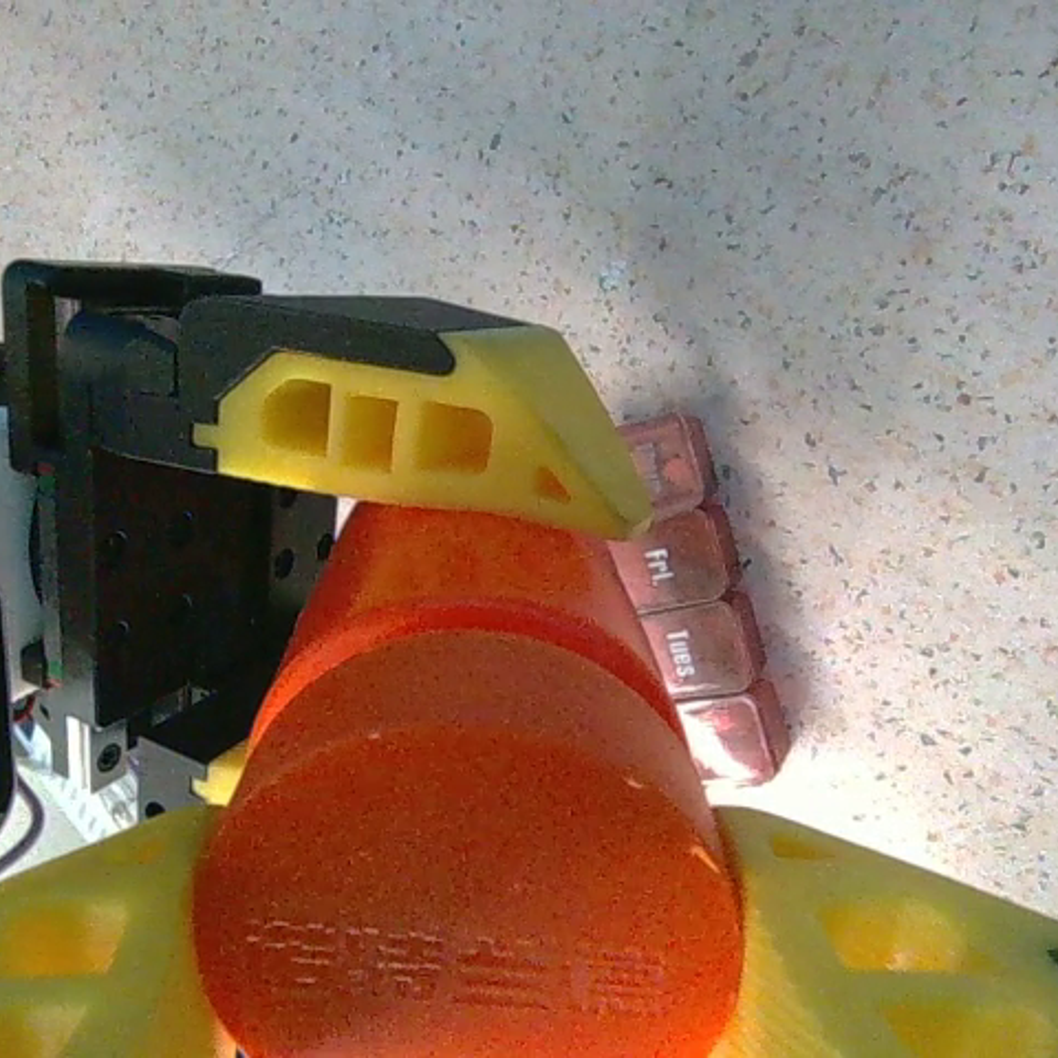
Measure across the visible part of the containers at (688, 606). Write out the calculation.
True span ≈ 11.4 cm
Endpoints: (638, 424), (738, 783)
Span in pixels = √((738 - 638)² + (783 - 424)²) = 373 px
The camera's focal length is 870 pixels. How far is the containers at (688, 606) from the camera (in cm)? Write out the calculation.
Distance from the camera = focal length · true span / span in pixels = 870 · 11.4 / 373 = 26.6 cm
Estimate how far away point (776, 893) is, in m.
0.077
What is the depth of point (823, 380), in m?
0.248
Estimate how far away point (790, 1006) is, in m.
0.069
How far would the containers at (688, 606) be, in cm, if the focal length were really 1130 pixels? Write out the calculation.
Distance from the camera = focal length · true span / span in pixels = 1130 · 11.4 / 373 = 34.5 cm
